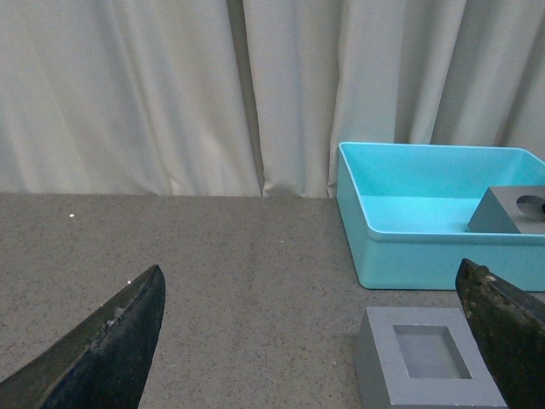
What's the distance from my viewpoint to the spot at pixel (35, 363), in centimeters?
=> The camera sees the spot at pixel (35, 363) at a depth of 6.3 centimeters.
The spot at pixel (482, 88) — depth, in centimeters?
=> The estimated depth of the spot at pixel (482, 88) from the camera is 55.1 centimeters.
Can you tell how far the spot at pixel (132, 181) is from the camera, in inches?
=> The distance from the camera to the spot at pixel (132, 181) is 24.1 inches.
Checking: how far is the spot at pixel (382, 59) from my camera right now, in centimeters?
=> Looking through the camera, the spot at pixel (382, 59) is about 50.6 centimeters away.
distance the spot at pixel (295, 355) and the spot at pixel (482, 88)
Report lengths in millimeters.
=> The actual distance between the spot at pixel (295, 355) and the spot at pixel (482, 88) is close to 496 millimeters.
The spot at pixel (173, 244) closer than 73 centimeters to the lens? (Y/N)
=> Y.
